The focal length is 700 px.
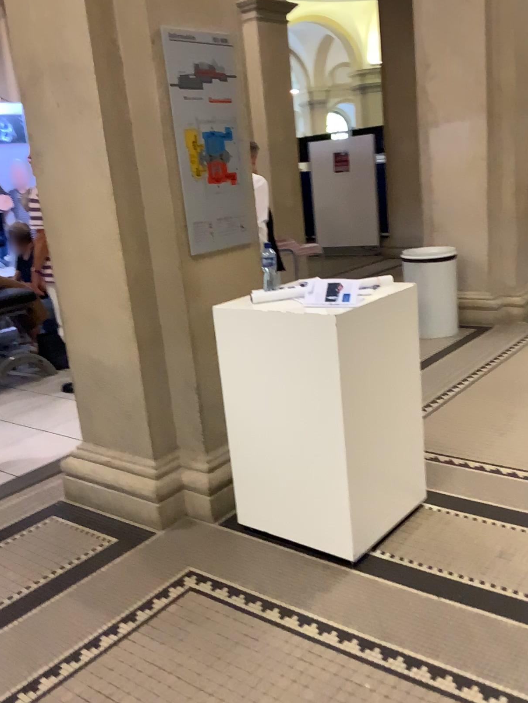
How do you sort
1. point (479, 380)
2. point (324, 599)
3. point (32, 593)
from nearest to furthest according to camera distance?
point (324, 599)
point (32, 593)
point (479, 380)

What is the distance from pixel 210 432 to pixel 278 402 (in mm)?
595

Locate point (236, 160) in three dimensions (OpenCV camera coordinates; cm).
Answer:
(-13, -87, 319)

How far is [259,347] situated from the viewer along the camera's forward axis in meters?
2.68

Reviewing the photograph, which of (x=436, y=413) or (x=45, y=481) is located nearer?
(x=45, y=481)

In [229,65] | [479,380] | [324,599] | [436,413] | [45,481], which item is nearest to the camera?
[324,599]

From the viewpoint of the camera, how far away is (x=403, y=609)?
2.39 m

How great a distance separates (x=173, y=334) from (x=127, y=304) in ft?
0.77

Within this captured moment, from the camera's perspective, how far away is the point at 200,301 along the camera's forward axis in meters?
3.07

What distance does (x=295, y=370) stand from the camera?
2.60 m

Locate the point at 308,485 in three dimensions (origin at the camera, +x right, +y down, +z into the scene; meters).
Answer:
(0.17, 0.52, 2.71)

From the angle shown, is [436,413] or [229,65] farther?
[436,413]

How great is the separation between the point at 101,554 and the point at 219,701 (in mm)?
1101

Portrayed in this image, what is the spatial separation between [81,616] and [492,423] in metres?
2.47

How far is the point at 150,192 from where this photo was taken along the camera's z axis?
2.97 m

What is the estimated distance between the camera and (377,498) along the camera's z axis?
278 cm

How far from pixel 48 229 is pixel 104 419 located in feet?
3.01

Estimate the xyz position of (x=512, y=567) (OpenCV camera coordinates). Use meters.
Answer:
(0.91, 0.79, 2.55)

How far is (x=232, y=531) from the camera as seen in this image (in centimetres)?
304

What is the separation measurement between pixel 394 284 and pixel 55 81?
163cm

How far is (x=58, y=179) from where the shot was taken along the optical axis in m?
3.07

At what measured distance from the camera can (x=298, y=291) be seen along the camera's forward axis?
2824 millimetres
